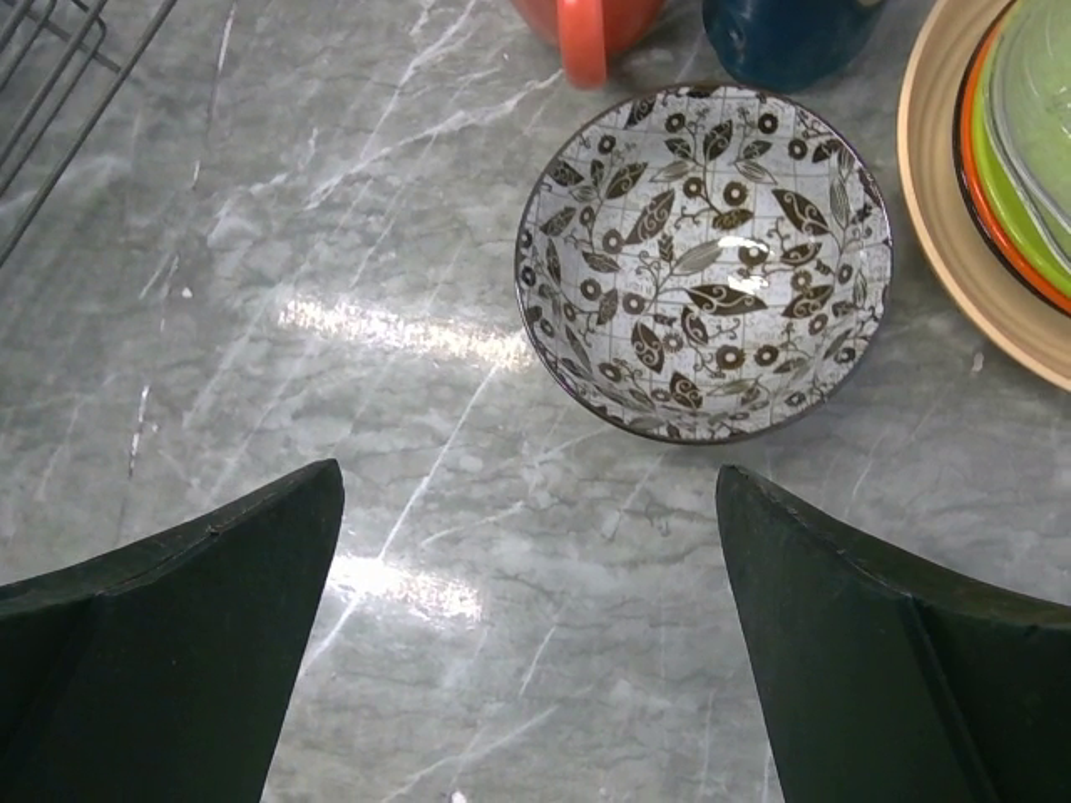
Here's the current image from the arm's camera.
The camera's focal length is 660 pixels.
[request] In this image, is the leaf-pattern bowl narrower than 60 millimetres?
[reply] no
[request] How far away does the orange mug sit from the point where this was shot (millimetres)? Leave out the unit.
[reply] 193
